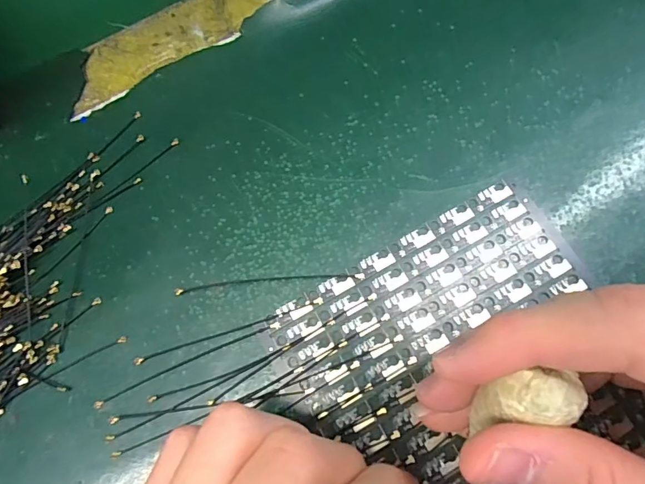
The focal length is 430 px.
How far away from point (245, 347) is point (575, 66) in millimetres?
201

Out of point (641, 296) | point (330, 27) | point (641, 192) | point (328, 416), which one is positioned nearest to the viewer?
point (641, 296)

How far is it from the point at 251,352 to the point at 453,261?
9.1 centimetres

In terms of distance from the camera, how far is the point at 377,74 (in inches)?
8.19

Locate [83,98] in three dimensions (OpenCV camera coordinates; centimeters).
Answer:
(-11.7, -7.0, 20.8)

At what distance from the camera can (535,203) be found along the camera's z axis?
0.602ft

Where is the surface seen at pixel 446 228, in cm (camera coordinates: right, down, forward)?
(5.3, -0.6, 18.2)

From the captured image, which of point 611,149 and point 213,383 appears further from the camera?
point 611,149

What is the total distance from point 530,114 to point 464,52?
1.77 inches

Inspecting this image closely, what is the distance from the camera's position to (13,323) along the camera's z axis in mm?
175

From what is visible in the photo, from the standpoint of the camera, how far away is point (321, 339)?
171 millimetres

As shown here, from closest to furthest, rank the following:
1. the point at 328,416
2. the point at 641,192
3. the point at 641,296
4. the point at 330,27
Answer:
the point at 641,296
the point at 328,416
the point at 641,192
the point at 330,27

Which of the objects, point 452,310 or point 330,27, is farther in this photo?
point 330,27

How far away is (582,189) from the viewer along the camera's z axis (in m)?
0.18

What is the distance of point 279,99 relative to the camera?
0.21 metres

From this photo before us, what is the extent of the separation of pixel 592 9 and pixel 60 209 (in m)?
0.27

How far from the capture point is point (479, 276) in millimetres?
175

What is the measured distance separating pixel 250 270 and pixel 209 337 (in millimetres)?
32

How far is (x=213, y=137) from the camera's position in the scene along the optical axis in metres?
0.20

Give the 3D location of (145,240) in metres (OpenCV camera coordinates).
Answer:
(-0.078, -0.001, 0.187)

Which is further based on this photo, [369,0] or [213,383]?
[369,0]

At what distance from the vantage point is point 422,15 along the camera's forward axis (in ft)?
0.71

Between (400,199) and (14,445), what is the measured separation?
0.606ft
